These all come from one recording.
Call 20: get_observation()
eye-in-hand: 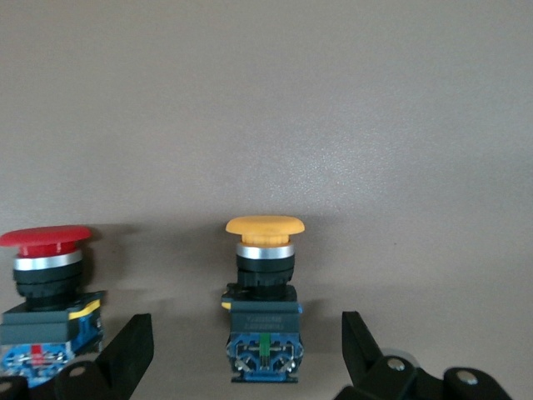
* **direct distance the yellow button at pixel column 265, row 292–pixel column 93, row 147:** 12.4 cm
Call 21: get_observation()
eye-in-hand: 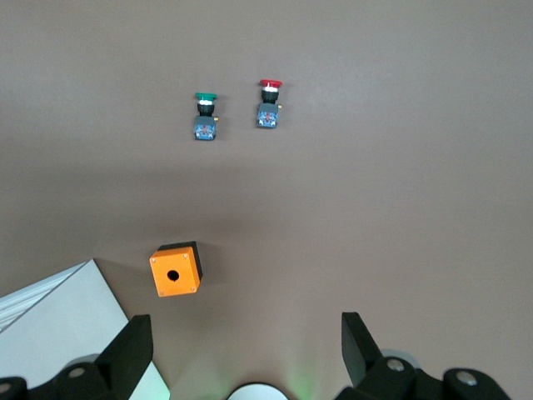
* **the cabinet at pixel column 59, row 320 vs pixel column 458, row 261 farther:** Pixel column 458, row 261
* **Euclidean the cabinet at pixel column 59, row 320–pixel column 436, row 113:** 71.5 cm
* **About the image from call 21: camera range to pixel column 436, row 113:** 57.0 cm
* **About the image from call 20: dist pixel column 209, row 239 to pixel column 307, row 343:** 8.1 cm
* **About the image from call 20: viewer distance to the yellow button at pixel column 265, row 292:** 16.2 cm
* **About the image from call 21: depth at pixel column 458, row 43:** 54.2 cm
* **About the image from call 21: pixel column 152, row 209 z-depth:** 61.5 cm
